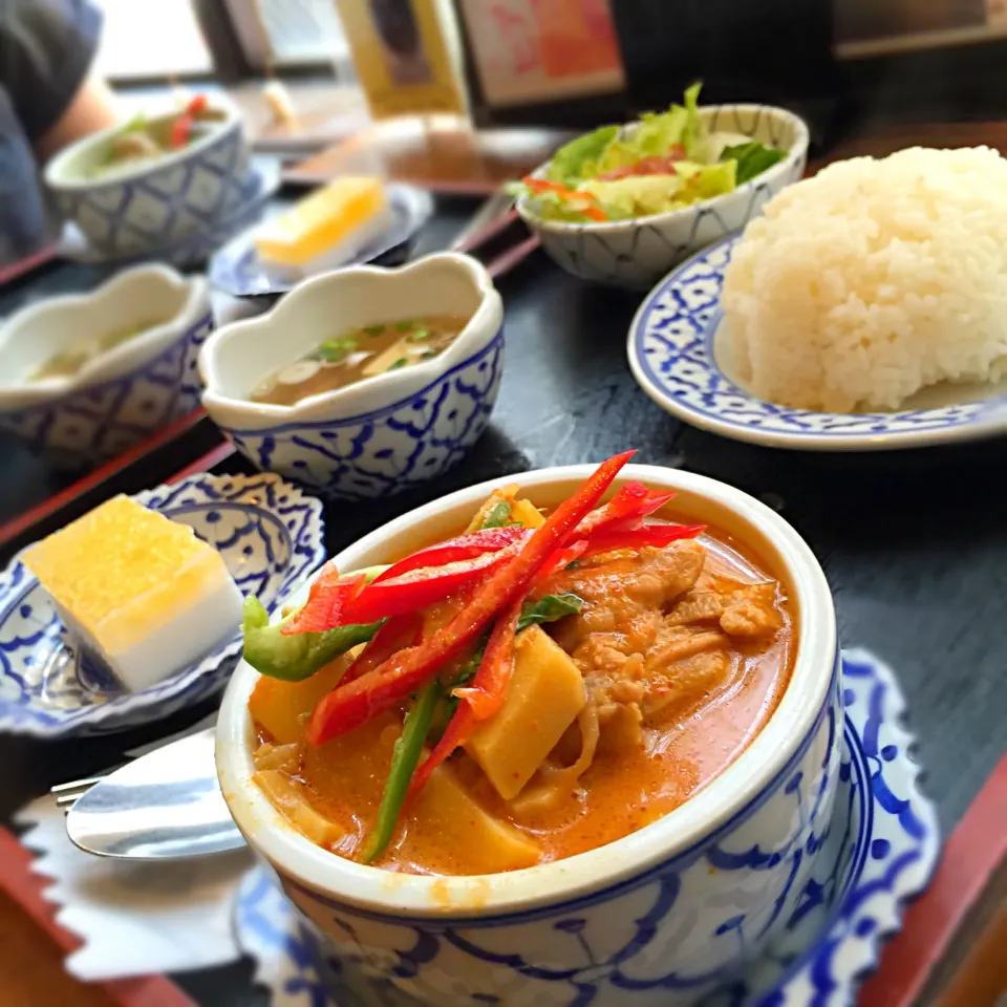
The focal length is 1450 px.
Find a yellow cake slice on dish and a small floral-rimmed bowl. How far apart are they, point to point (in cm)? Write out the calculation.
Yellow cake slice on dish: pixel (137, 591), depth: about 39.9 cm
Small floral-rimmed bowl: pixel (371, 408), depth: about 41.8 cm
Difference across the image: about 8.1 cm
Depth difference = 41.8 - 39.9 = 1.9 cm
Distance = sqrt(difference across the image^2 + depth difference^2) = sqrt(8.1^2 + 1.9^2) = 8.3 cm
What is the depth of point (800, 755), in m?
0.284
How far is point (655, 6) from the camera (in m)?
0.601
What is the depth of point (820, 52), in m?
0.571
